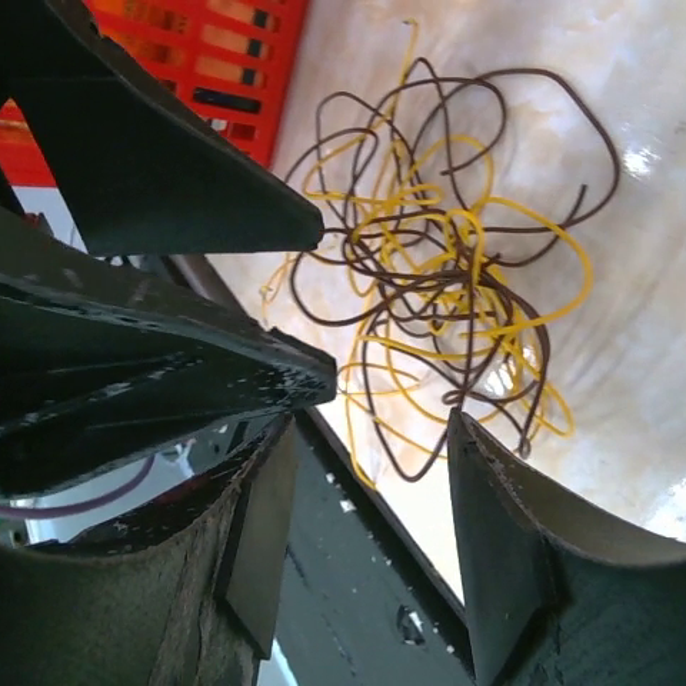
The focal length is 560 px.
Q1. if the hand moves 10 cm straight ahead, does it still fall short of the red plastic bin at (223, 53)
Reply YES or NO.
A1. YES

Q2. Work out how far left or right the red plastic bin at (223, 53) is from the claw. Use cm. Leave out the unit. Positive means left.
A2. 8.0

